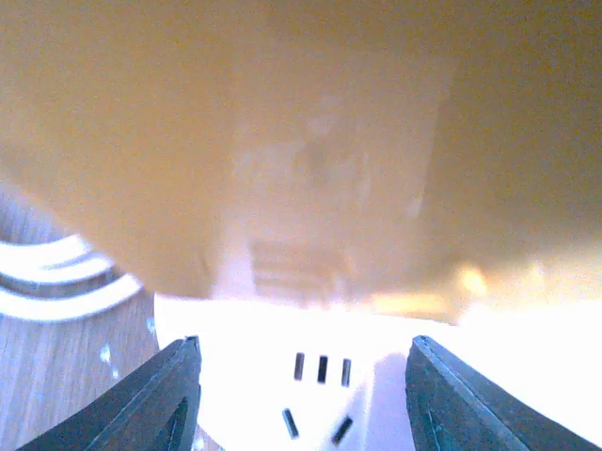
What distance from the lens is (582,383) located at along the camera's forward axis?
123 millimetres

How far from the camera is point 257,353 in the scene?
0.12 meters

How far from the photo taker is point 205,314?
0.413ft

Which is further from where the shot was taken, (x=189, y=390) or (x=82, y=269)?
(x=82, y=269)

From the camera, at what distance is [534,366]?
12.4 centimetres

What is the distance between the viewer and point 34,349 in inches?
4.96

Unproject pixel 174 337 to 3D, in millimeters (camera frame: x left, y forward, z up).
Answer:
(43, 126, -37)

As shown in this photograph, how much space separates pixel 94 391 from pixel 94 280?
3.8cm

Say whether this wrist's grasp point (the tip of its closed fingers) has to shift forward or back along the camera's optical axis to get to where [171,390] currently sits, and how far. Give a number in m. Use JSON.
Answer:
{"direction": "back", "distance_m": 0.020}

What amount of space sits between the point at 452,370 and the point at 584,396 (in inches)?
3.47

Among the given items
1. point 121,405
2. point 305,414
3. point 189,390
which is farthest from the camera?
point 305,414

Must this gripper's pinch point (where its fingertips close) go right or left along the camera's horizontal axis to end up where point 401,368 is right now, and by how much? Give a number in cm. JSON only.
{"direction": "right", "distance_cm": 3.3}

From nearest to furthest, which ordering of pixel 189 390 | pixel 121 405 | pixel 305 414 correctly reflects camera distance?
pixel 121 405 < pixel 189 390 < pixel 305 414

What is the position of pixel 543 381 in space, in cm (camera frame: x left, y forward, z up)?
(-8.2, 12.3, -5.1)

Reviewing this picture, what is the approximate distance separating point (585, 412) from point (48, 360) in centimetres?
18.2

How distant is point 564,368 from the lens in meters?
0.12

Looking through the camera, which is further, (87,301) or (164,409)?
(87,301)

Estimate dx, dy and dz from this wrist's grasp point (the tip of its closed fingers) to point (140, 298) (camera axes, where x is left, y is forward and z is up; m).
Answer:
(0.057, 0.036, 0.010)

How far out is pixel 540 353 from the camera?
125 mm

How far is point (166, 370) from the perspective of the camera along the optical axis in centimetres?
7.4

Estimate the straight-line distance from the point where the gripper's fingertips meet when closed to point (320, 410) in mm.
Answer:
34

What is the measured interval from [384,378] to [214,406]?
0.06 m

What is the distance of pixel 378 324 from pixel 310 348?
0.94 inches

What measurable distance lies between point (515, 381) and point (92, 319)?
14.7cm

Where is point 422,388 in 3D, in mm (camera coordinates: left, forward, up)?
(-27, 81, -35)

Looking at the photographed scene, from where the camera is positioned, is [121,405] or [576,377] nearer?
[121,405]

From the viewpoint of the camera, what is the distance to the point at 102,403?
61mm
